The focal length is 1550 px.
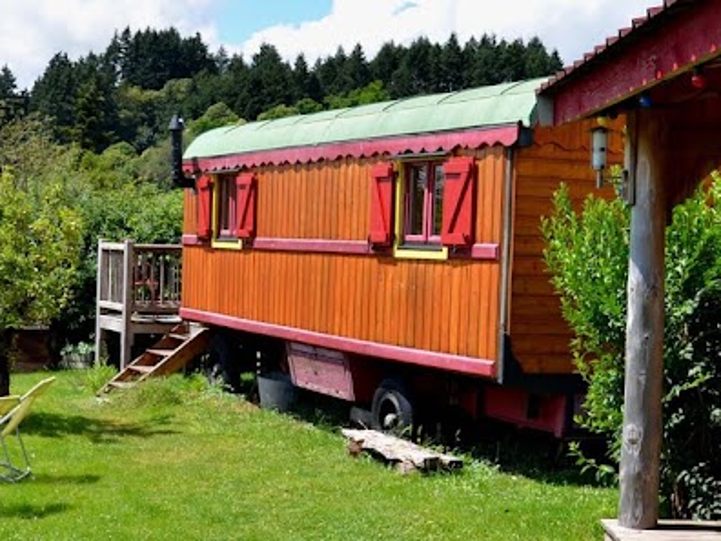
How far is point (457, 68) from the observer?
6578 centimetres

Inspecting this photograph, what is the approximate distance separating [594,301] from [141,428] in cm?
594

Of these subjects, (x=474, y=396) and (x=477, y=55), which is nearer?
(x=474, y=396)

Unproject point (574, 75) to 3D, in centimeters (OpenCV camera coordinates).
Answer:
(87, -80, 642)

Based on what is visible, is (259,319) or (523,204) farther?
(259,319)

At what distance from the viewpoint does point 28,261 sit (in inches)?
503

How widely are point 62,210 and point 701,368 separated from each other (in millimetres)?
7133

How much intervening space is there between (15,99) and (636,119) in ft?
192

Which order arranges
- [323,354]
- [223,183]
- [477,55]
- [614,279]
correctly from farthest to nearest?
[477,55]
[223,183]
[323,354]
[614,279]

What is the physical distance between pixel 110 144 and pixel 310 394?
48.7 m

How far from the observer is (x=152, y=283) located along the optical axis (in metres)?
17.9

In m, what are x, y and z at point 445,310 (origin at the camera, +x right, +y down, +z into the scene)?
(0.60, 0.29, 11.08)

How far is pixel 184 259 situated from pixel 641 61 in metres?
11.6

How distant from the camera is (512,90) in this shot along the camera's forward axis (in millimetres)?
10802

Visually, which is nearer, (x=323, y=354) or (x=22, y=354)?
(x=323, y=354)

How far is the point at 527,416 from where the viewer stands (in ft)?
35.8

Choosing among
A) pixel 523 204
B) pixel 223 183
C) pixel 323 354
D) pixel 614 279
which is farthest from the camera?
pixel 223 183

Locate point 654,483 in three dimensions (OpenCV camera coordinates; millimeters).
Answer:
(1329, 966, 7113)

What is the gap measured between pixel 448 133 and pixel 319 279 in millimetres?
2472

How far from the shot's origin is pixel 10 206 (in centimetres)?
1278

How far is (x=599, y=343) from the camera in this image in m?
8.56

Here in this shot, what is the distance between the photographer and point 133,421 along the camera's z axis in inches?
542

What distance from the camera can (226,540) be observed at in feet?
27.4
